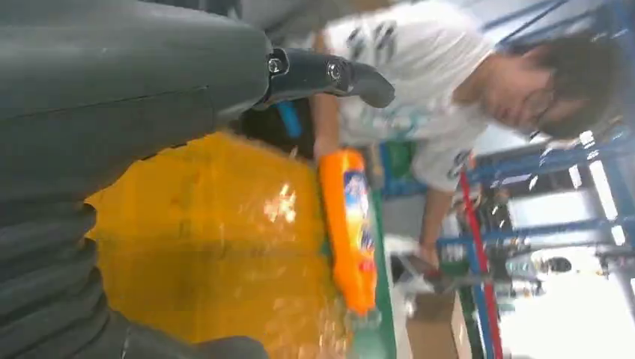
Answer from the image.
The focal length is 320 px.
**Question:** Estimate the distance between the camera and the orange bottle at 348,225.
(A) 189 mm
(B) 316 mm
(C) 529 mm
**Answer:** C

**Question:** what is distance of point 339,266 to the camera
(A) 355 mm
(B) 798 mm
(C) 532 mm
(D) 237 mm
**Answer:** C

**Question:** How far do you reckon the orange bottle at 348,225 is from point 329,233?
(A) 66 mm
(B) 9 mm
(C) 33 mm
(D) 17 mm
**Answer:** A

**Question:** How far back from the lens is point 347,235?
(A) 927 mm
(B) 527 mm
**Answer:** B

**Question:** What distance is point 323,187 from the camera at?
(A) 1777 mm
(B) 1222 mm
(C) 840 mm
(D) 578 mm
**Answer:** D

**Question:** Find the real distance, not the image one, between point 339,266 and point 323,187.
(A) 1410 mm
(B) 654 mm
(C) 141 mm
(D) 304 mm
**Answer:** C

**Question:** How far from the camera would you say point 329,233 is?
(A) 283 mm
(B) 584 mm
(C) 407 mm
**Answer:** B

